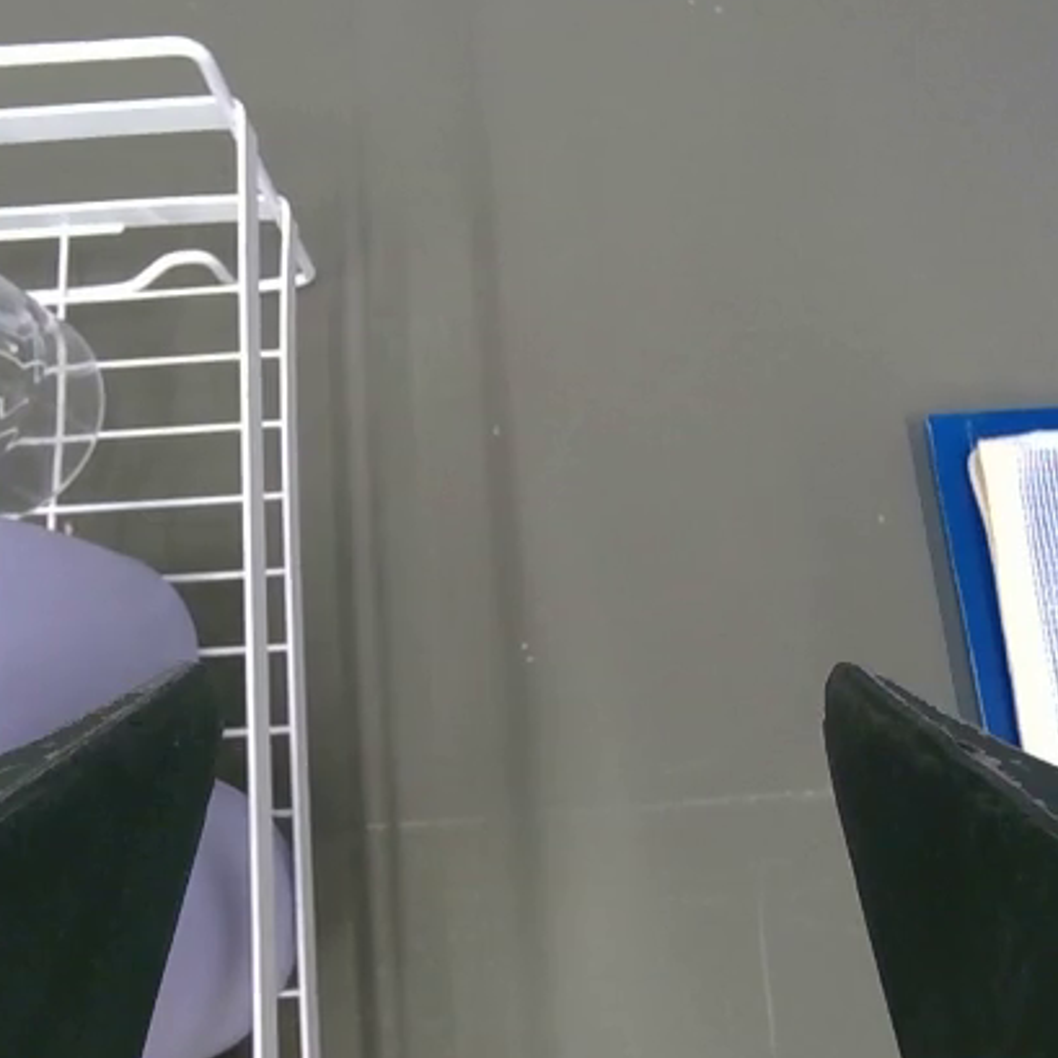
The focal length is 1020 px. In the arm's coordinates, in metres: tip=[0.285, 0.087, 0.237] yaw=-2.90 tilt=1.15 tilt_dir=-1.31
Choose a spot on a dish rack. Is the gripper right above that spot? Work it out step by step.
Dish rack: pixel (254, 640)
Going straight down, the gripper lands at: (554, 774)
Gap right in the picture ~ -0.077 m
Gap up in the picture ~ 0.029 m
Picture right, in the arm's axes = (cos(yaw), sin(yaw)) = (cos(-2.90), sin(-2.90)) = (-0.971, -0.239)
Picture up, in the arm's axes = (-sin(yaw), cos(yaw)) = (0.239, -0.971)
Move = gap right * picture right + gap up * picture up = -0.077 * (-0.971, -0.239) + 0.029 * (0.239, -0.971) = (0.082, -0.010) m
New position = tip + move = (0.285, 0.087) + (0.082, -0.010) = (0.367, 0.077) m
Distance to move = sqrt(0.082**2 + (-0.010)**2) = 0.083 m
Lined up (within 0.02 m)? 0.083 >= 0.02, so no
